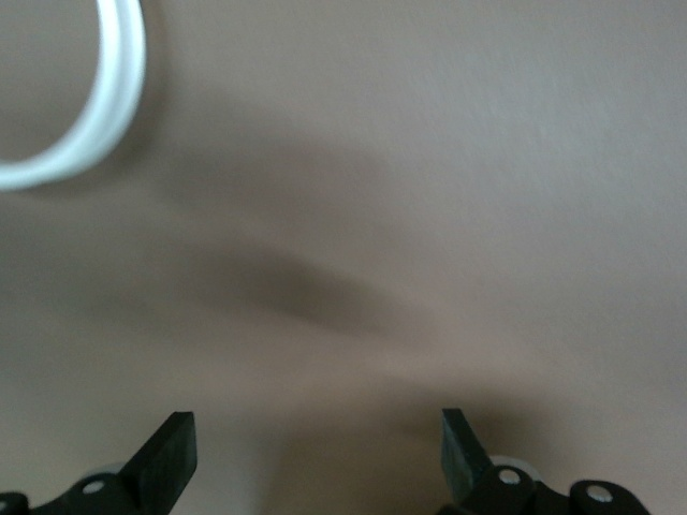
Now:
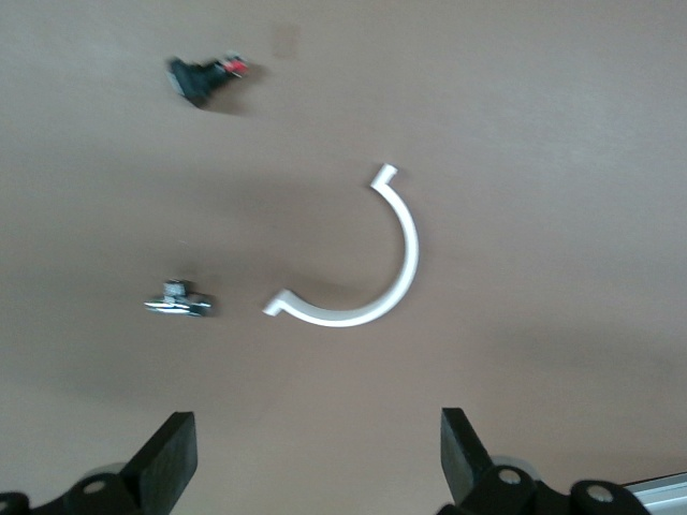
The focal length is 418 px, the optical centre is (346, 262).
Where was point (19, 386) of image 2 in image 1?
out of view
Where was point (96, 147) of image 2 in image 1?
out of view
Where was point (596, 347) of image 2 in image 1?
[443, 309]
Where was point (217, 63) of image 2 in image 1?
out of view
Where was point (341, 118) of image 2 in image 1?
out of view
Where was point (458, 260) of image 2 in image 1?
[220, 95]
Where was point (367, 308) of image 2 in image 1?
[36, 156]
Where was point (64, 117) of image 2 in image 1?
out of view
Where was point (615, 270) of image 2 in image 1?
[499, 175]
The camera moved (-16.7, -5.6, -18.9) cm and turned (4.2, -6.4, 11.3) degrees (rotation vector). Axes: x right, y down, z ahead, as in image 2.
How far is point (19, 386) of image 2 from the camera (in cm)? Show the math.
Same point in image 1: out of view, so can't triangulate
Depth by eye ≈ 50.4 cm
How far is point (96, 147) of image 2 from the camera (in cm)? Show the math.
Same point in image 1: out of view, so can't triangulate
Depth by eye ≈ 41.9 cm
